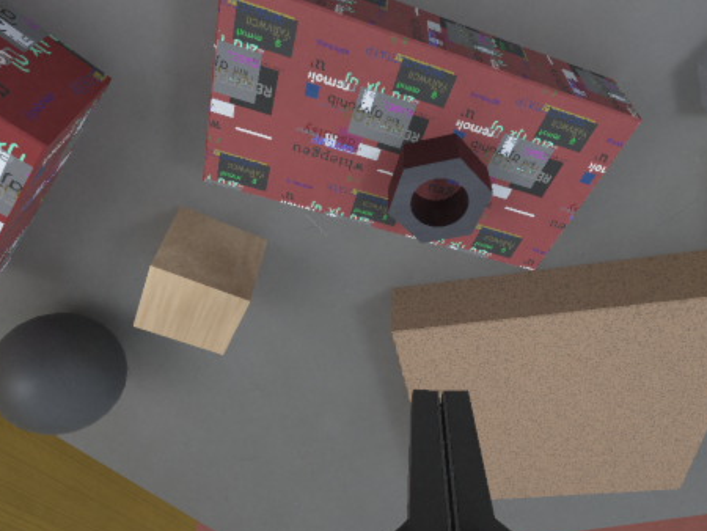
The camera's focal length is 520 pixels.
[request] Camera-to-nut seen at [445, 211] range, in cm? Reply in plain English.
[reply] Along the camera's viewing axis, the nut seen at [445, 211] is 19.5 cm out.
[request] How far apart, point to point, are the ball seen at [55, 374] and the box seen at [385, 87], in cm? Reply in plain English.
[reply] Measured in 3D, the distance from the ball seen at [55, 374] to the box seen at [385, 87] is 21.4 cm.
[request] Tell me the distance from the viewpoint to the box seen at [385, 87]. Report lengths in cm. Reply in plain English.
[reply] Along the camera's viewing axis, the box seen at [385, 87] is 17.5 cm out.
[request] How far is the point at [369, 11] from the cube seen at [200, 281], in cm? Reply in plain English.
[reply] The direct distance between the point at [369, 11] and the cube seen at [200, 281] works out to 12.6 cm.
[request] Work out how far the cube seen at [200, 281] is from the camera's viewpoint. Report lengths in cm. Reply in plain English.
[reply] The camera is separated from the cube seen at [200, 281] by 22.8 cm.
[request] I need the actual distance from the point at [550, 332] to the nut seen at [445, 211], not the on-screen one. Report lengths in cm. Reply in plain English.
[reply] The direct distance between the point at [550, 332] and the nut seen at [445, 211] works out to 9.8 cm.
[request] how far the point at [547, 112] from the point at [484, 112]
Report lengths in cm. Reply in plain English.
[reply] The segment joining the point at [547, 112] and the point at [484, 112] has a length of 2.1 cm.
